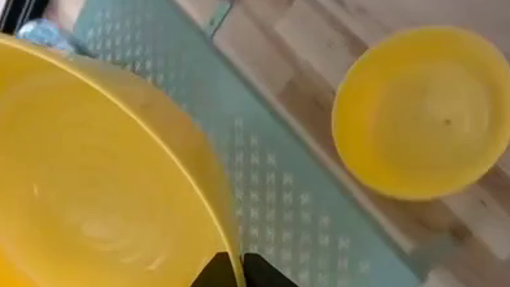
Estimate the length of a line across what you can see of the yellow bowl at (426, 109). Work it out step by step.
True span ≈ 12.1 cm
Edge pixels: (388, 39), (463, 188)
Span in pixels = √((463 − 388)² + (188 − 39)²) = 167 px
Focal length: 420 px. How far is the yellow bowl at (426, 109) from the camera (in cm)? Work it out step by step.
Distance = focal length × true span ÷ span in pixels = 420 × 12.1 ÷ 167 = 30.4 cm
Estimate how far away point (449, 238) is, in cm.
33.8
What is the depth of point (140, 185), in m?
0.138
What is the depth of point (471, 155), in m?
0.314
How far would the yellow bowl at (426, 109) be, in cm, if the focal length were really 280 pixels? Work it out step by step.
Distance = focal length × true span ÷ span in pixels = 280 × 12.1 ÷ 167 = 20.3 cm
